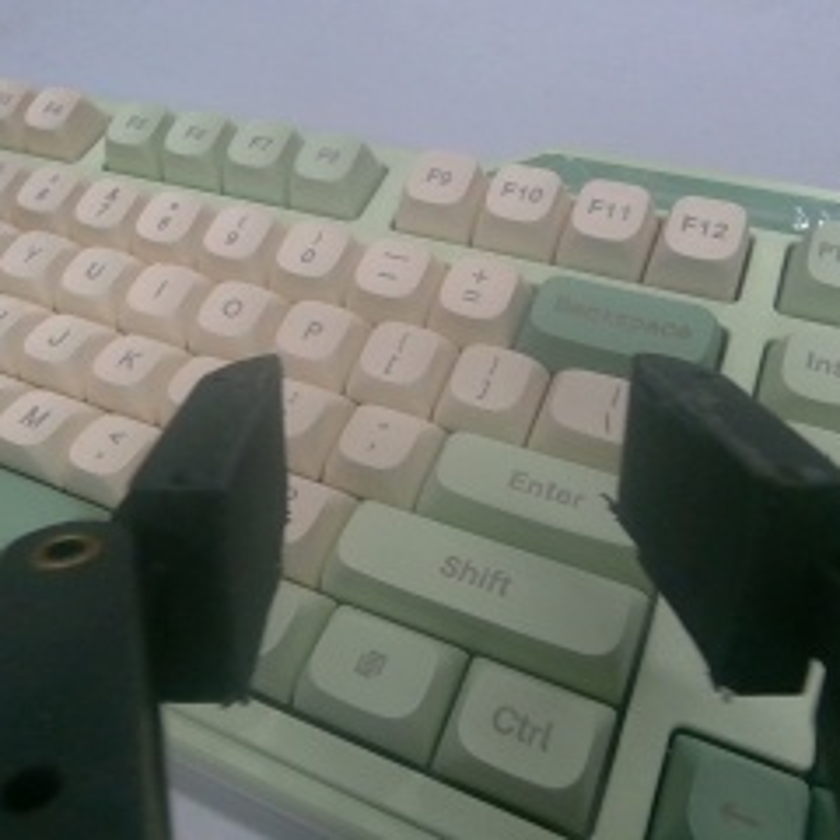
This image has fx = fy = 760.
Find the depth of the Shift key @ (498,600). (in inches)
about 5 inches

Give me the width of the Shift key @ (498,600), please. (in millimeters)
about 16 millimeters

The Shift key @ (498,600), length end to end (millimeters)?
about 48 millimeters

